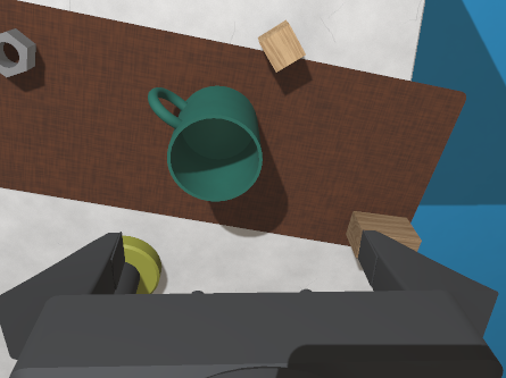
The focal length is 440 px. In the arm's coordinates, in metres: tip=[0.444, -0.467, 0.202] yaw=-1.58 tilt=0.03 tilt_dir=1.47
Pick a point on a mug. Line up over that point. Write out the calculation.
Mug: at (212, 143)
Where the gripper would land: (237, 78)
Gap right in the picture ≈ -0.027 m
Gap up in the picture ≈ -0.071 m
Picture right, in the arm's axes = (cos(yaw), sin(yaw)) = (cos(-1.58), sin(-1.58)) = (-0.009, -1.000)
Picture up, in the arm's axes = (-sin(yaw), cos(yaw)) = (1.000, -0.009)
Move = gap right × picture right + gap up × picture up = -0.027 × (-0.009, -1.000) + (-0.071) × (1.000, -0.009) = (-0.071, 0.028) m
New position = tip + move = (0.444, -0.467) + (-0.071, 0.028) = (0.373, -0.439) m
Length of the move = √((-0.071)² + 0.028²) = 0.076 m
Lined up before moving (within 0.02 m)? 0.076 ≥ 0.02, so no
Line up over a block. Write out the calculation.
Block: at (281, 45)
Where the gripper would land: (237, 78)
Gap right in the picture ≈ 0.040 m
Gap up in the picture ≈ 0.038 m
Picture right, in the arm's axes = (cos(yaw), sin(yaw)) = (cos(-1.58), sin(-1.58)) = (-0.009, -1.000)
Picture up, in the arm's axes = (-sin(yaw), cos(yaw)) = (1.000, -0.009)
Move = gap right × picture right + gap up × picture up = 0.040 × (-0.009, -1.000) + 0.038 × (1.000, -0.009) = (0.038, -0.040) m
New position = tip + move = (0.444, -0.467) + (0.038, -0.040) = (0.482, -0.507) m
Length of the move = √(0.038² + (-0.040)²) = 0.055 m
Lined up before moving (within 0.02 m)? 0.055 ≥ 0.02, so no
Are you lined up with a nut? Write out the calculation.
Nut: at (0, 57)
Where the gripper would land: (237, 78)
Gap right in the picture ≈ -0.232 m
Gap up in the picture ≈ 0.021 m
Picture right, in the arm's axes = (cos(yaw), sin(yaw)) = (cos(-1.58), sin(-1.58)) = (-0.009, -1.000)
Picture up, in the arm's axes = (-sin(yaw), cos(yaw)) = (1.000, -0.009)
Move = gap right × picture right + gap up × picture up = -0.232 × (-0.009, -1.000) + 0.021 × (1.000, -0.009) = (0.023, 0.232) m
New position = tip + move = (0.444, -0.467) + (0.023, 0.232) = (0.467, -0.235) m
Length of the move = √(0.023² + 0.232²) = 0.233 m
Lined up (within 0.02 m)? 0.233 ≥ 0.02, so no
